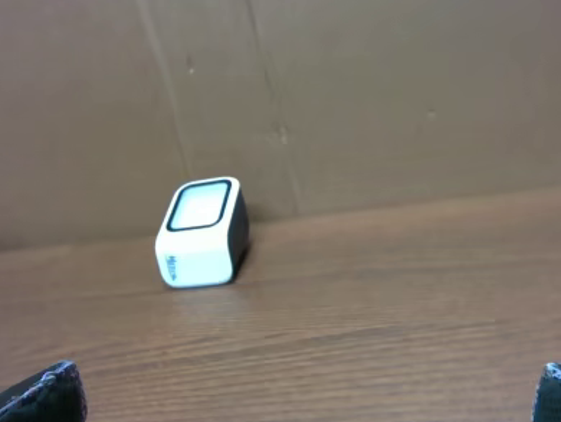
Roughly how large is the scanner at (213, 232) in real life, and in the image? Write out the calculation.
Physical size ≈ 11.0 cm
Edge pixels: (158, 232), (249, 232)
Apparent size = 249 - 158 = 91 px
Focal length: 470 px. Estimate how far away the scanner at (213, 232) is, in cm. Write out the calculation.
Depth = focal length * physical size / apparent size = 470 * 11.0 / 91 = 56.8 cm
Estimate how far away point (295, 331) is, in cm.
43.0
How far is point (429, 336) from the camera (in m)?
0.387
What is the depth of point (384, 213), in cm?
61.8
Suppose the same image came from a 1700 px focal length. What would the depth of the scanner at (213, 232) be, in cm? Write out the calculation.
Depth = focal length * physical size / apparent size = 1700 * 11.0 / 91 = 205.5 cm
